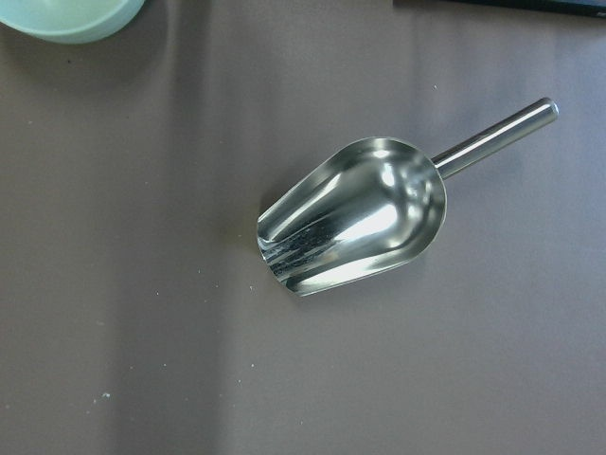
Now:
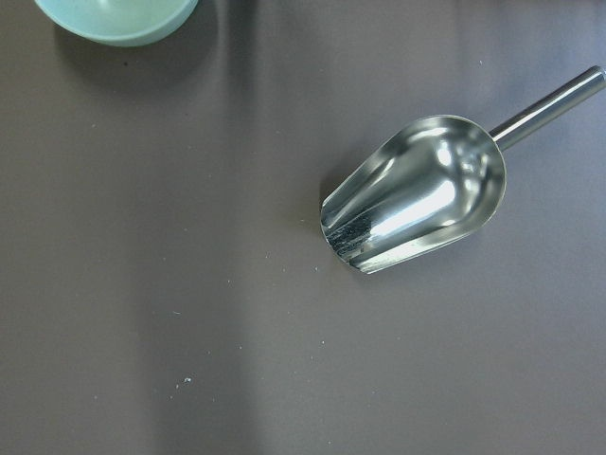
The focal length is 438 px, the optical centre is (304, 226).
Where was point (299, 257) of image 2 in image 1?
[234, 273]
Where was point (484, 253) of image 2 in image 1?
[427, 283]
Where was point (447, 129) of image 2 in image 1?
[391, 152]
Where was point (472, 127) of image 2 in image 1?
[417, 152]
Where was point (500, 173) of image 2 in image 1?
[441, 202]
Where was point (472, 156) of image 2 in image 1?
[417, 182]
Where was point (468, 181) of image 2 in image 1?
[411, 207]
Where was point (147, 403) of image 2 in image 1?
[61, 417]
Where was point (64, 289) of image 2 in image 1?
out of view
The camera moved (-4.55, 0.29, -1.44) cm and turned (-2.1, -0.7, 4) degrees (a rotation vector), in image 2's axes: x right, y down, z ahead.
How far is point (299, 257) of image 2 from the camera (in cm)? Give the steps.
Match in image 1: (234, 273)
Lens distortion: small
Corrected for the turn = (234, 273) rotated by (2.1, 0.7, -4) degrees = (243, 261)
Disparity in x = 243 - 299 = -56 px
Pixels from centre = 243 - 304 = -61 px
Depth = (focal length · move right - pixels from centre · move ahead) / disparity = (438 · (-4.55) - (-61) · (-1.44)) / (-56) = (-1992.9 - 87.84) / (-56) = -2080.74 / (-56) = 37.2 cm
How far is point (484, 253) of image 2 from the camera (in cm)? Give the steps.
Match in image 1: (427, 283)
Lens distortion: small
Corrected for the turn = (427, 283) rotated by (2.1, 0.7, -4) degrees = (435, 258)
Disparity in x = 435 - 484 = -49 px
Pixels from centre = 435 - 304 = 131 px
Depth = (focal length · move right - pixels from centre · move ahead) / disparity = (438 · (-4.55) - 131 · (-1.44)) / (-49) = (-1992.9 - (-188.64)) / (-49) = -1804.26 / (-49) = 36.8 cm
